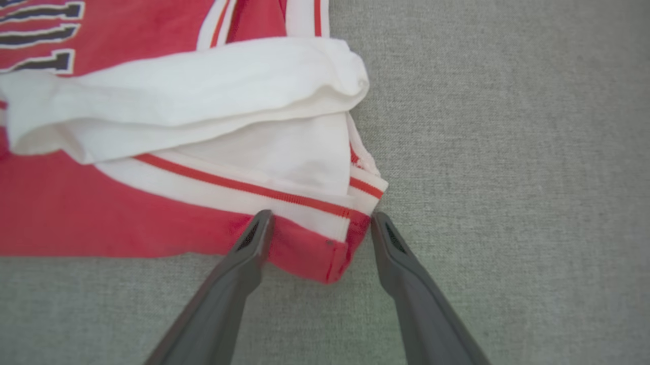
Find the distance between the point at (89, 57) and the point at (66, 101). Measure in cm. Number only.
4.3
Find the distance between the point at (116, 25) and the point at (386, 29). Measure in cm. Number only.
13.5
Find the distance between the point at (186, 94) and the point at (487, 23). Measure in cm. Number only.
16.1
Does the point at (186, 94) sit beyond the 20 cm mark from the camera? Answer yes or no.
no
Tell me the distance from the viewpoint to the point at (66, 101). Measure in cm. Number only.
8.5
